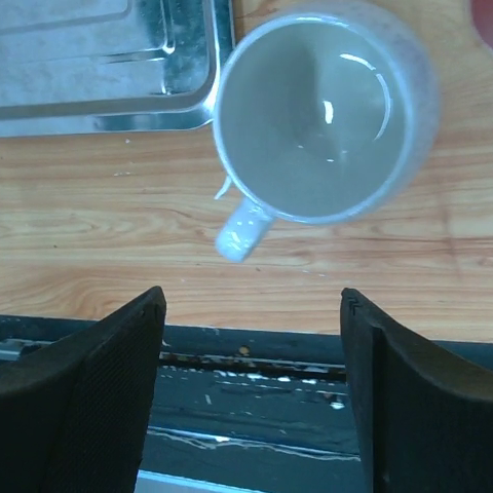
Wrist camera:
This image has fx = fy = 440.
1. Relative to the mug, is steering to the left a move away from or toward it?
Away from
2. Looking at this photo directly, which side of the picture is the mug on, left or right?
Right
